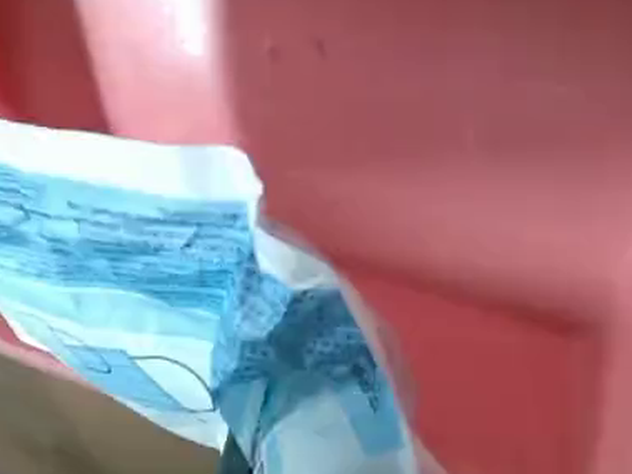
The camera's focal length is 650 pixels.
1. Which one is farther, camera-wise: the surface at (77, 421) or the surface at (124, 176)?
surface at (77, 421)
2. Using depth, how far is the surface at (124, 176) from the surface at (77, 421)? Give it in centimetres. Just the number.
51.9
3. Compute the depth of the surface at (167, 30) in camera coordinates. Give it in centimetres. Just the number.
26.1
4. Find the real distance, not the image one, between the surface at (249, 221) and the surface at (74, 109). Give it in centimetres. Just the number.
19.6
